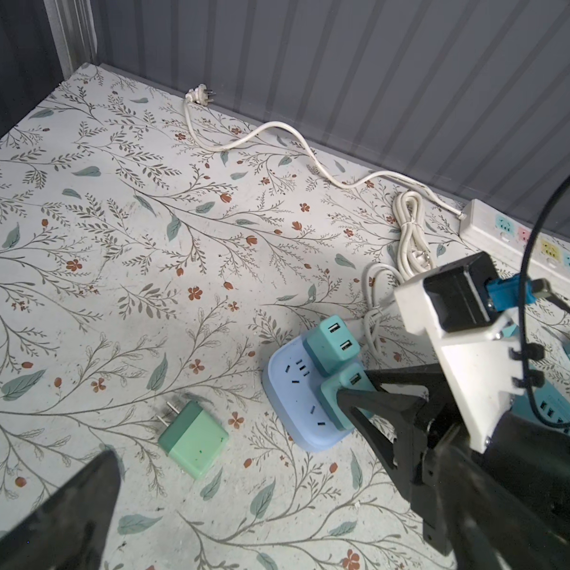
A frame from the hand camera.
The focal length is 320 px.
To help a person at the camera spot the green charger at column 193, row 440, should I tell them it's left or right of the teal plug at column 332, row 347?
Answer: left
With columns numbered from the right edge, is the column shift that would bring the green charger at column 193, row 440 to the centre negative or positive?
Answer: negative
